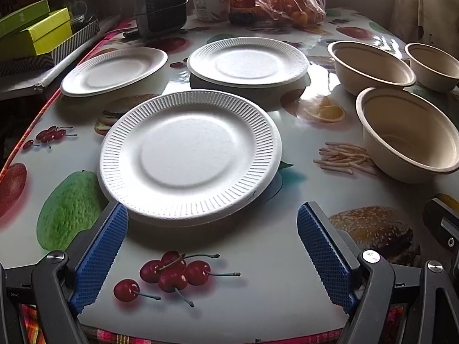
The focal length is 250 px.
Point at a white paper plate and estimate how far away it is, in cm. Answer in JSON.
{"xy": [187, 157], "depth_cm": 23.6}
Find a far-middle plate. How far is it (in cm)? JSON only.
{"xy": [244, 61], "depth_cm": 36.9}
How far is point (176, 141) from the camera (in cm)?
25.4
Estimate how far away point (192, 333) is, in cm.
12.3
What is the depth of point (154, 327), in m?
0.126
